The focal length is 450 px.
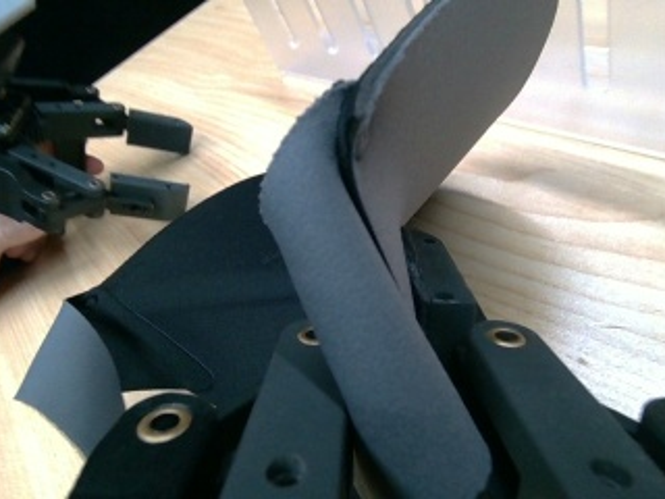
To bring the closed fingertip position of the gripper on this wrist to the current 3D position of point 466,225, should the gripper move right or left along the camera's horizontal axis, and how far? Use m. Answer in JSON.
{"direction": "right", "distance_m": 0.044}

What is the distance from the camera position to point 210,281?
21.3 cm

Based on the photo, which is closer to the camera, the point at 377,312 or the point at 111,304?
the point at 377,312

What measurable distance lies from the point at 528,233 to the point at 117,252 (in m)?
0.229

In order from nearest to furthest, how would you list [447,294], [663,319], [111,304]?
[447,294] → [663,319] → [111,304]

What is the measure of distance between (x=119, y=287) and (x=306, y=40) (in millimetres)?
181

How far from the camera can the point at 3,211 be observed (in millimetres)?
225

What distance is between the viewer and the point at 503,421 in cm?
6.1

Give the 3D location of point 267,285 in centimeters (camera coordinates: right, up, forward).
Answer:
(-2.9, -1.6, 20.1)

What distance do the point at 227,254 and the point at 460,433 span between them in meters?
0.176

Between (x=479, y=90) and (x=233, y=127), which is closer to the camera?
(x=479, y=90)

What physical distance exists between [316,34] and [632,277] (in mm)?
210

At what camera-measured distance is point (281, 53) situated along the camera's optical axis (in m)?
0.314

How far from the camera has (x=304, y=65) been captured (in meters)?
0.306

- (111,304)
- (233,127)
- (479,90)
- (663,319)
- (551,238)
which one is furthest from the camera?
(233,127)

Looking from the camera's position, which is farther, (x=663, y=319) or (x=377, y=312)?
(x=663, y=319)

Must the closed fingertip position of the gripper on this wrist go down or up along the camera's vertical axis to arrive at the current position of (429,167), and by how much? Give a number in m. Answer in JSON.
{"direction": "up", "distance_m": 0.030}

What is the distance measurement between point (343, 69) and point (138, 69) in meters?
0.284

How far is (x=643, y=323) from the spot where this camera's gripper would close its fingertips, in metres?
0.093

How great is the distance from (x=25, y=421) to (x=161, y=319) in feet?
0.272

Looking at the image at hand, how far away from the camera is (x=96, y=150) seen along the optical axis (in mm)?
377

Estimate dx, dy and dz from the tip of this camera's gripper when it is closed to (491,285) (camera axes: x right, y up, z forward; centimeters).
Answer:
(4.7, -0.7, 5.7)

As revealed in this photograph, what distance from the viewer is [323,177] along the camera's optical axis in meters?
0.067

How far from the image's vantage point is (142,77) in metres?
0.443

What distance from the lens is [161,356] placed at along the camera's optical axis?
0.643 feet

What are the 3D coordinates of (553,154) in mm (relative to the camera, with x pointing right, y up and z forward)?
(98, 42, 195)

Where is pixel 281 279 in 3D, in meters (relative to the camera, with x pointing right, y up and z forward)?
(-0.022, -0.013, 0.200)
